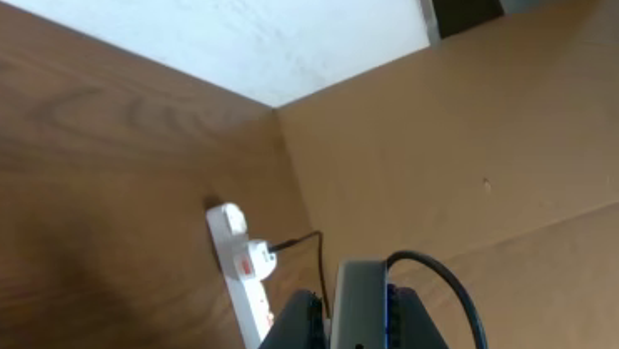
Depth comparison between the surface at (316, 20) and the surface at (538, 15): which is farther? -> the surface at (538, 15)
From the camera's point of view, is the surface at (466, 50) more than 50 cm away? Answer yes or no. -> yes
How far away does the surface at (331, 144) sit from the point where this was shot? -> about 111.8 cm
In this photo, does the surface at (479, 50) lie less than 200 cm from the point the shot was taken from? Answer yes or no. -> yes
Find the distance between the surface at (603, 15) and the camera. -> about 94.7 cm
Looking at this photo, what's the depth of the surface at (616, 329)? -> about 93.1 cm
